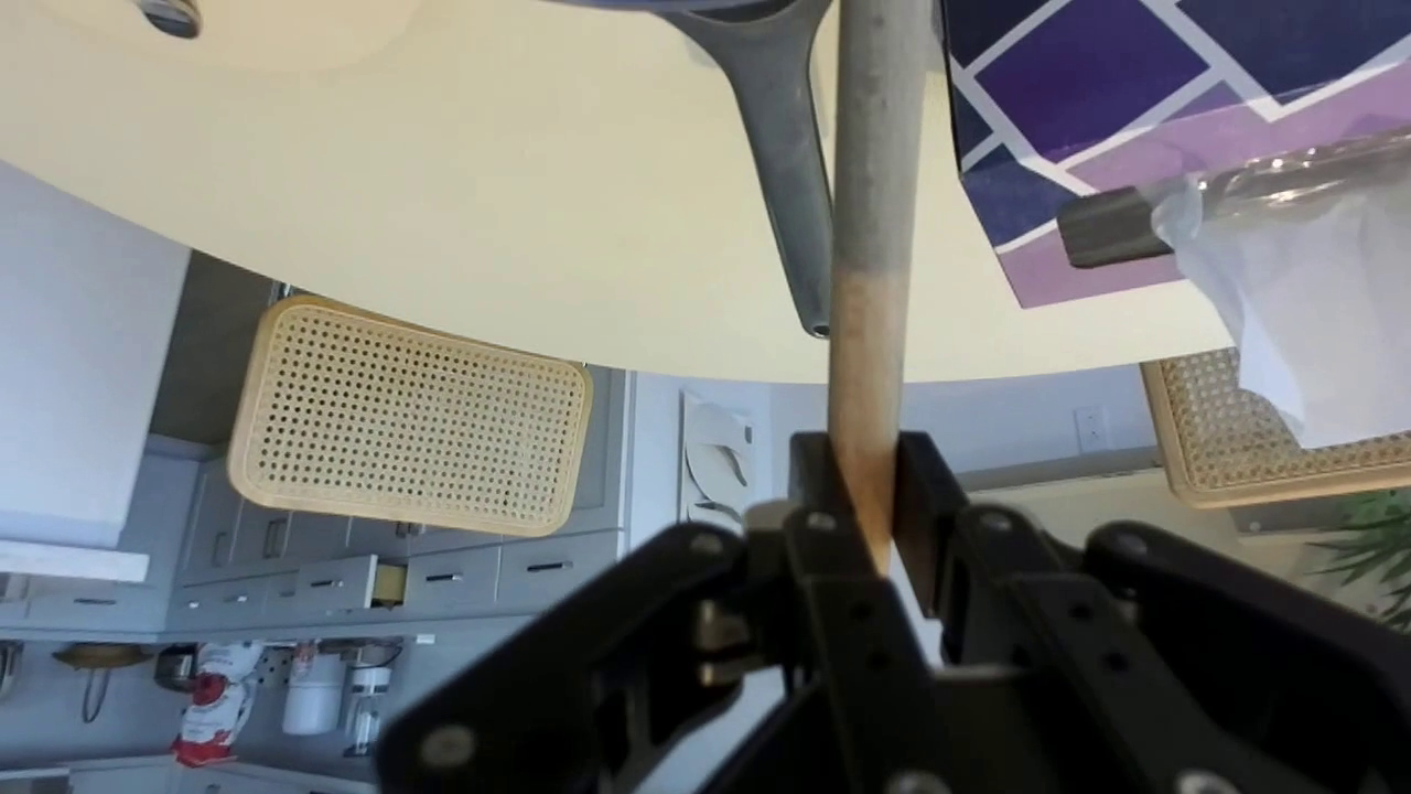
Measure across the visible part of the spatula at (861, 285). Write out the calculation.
True size ≈ 1.4 cm
Edge pixels: (832, 285), (909, 287)
Apparent size = √((909 − 832)² + (287 − 285)²) = 77 px
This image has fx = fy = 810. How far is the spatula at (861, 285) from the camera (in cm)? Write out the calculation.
Depth = focal length × true size / apparent size = 810 × 1.4 / 77 = 14.7 cm
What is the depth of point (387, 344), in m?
1.084
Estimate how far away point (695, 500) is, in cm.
219.7
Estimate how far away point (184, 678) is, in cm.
348.1
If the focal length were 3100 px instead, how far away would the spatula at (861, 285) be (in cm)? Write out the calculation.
Depth = focal length × true size / apparent size = 3100 × 1.4 / 77 = 56.4 cm
